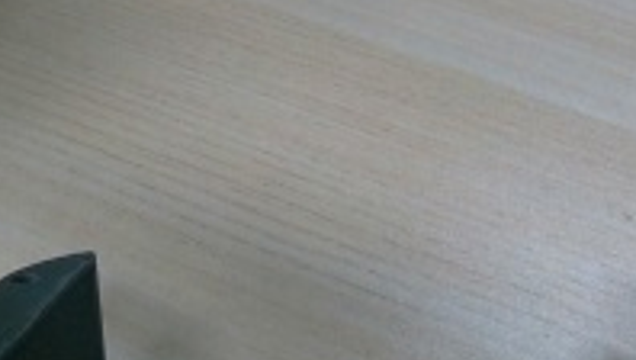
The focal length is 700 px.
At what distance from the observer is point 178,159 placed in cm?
12.3

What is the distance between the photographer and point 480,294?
0.11m

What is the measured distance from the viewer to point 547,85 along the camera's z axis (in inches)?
5.21

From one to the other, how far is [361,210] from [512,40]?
0.05 meters

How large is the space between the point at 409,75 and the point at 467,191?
27mm

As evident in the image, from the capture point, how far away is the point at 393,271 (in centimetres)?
11.0

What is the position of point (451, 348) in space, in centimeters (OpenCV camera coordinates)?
(2.0, 2.5, 10.3)

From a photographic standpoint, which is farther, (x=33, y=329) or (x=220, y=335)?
(x=220, y=335)

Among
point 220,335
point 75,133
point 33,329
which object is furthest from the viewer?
point 75,133

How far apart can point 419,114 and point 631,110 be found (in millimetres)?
39

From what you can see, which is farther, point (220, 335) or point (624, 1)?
point (624, 1)

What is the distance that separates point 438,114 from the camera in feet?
0.42

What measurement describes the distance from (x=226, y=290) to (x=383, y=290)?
0.081 ft

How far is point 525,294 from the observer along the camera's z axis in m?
0.11

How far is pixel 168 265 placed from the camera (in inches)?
4.38

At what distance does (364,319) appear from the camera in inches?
4.16

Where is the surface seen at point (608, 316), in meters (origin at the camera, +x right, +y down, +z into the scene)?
(0.045, 0.021, 0.106)

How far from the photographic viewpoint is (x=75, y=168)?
0.400 ft

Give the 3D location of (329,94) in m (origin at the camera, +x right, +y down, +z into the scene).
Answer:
(0.002, -0.015, 0.131)

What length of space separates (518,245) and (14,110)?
93 millimetres

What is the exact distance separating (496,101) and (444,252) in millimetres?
34

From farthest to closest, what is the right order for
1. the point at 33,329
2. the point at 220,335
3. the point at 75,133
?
1. the point at 75,133
2. the point at 220,335
3. the point at 33,329

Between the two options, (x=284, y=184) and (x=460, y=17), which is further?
(x=460, y=17)
